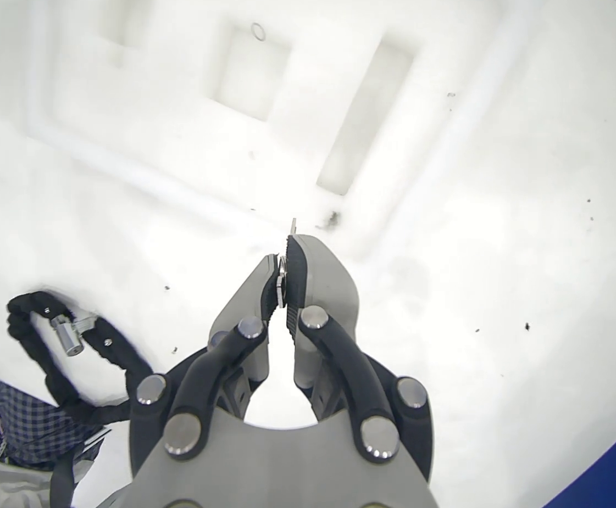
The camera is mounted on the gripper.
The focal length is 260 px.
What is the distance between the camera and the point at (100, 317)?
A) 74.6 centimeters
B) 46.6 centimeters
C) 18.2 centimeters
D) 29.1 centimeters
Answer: D
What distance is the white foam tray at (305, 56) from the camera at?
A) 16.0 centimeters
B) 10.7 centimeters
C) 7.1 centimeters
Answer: A
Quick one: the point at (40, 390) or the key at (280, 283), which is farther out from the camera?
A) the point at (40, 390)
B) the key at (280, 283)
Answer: A
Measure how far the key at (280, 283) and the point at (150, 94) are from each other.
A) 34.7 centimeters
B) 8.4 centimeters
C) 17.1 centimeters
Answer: C
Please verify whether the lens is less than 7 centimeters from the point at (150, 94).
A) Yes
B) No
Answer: B
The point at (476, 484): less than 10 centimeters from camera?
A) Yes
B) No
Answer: B
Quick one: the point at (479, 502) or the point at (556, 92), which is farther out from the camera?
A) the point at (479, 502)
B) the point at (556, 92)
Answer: A
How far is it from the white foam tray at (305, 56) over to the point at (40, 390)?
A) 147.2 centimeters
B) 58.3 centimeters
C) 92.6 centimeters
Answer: B
